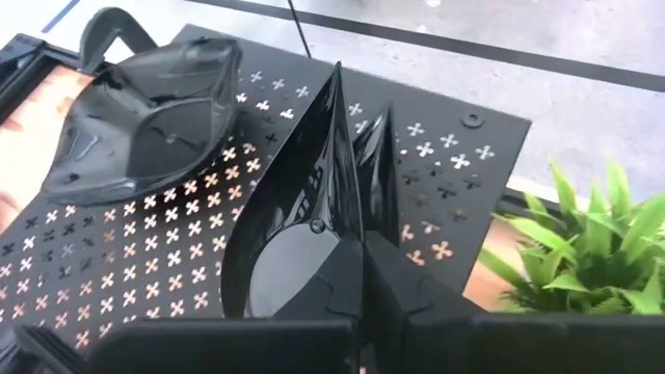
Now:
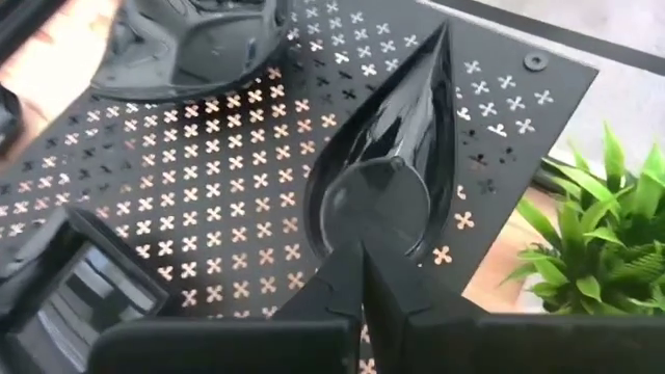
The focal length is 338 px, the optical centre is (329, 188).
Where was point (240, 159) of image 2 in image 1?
[200, 246]
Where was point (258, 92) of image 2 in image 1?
[214, 176]
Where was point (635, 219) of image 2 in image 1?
[594, 259]
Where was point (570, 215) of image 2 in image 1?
[533, 261]
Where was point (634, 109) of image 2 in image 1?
[596, 117]
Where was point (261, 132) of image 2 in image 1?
[219, 216]
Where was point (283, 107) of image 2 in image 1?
[238, 188]
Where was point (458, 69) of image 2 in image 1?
[402, 133]
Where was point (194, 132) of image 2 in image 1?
[153, 222]
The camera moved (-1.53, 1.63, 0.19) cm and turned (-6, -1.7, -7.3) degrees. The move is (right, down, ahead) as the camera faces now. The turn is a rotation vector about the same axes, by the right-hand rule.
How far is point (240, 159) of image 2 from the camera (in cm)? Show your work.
Match in image 1: (200, 246)
Lens distortion: small
Without the rotation = (200, 246) rotated by (6, 1.7, 7.3) degrees = (209, 194)
Parallax in y = 194 - 159 = 35 px
Pixels from centre = 194 - 188 = 6 px
Depth = (focal length * move down - pixels from centre * move ahead) / parallax = (338 * 1.63 - 6 * 0.19) / 35 = (550.94 - 1.14) / 35 = 549.8 / 35 = 15.7 cm
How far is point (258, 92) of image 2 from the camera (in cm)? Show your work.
Match in image 1: (214, 176)
Lens distortion: small
Without the rotation = (214, 176) rotated by (6, 1.7, 7.3) degrees = (229, 127)
Parallax in y = 127 - 92 = 35 px
Pixels from centre = 127 - 188 = -61 px
Depth = (focal length * move down - pixels from centre * move ahead) / parallax = (338 * 1.63 - (-61) * 0.19) / 35 = (550.94 - (-11.59)) / 35 = 562.53 / 35 = 16.1 cm
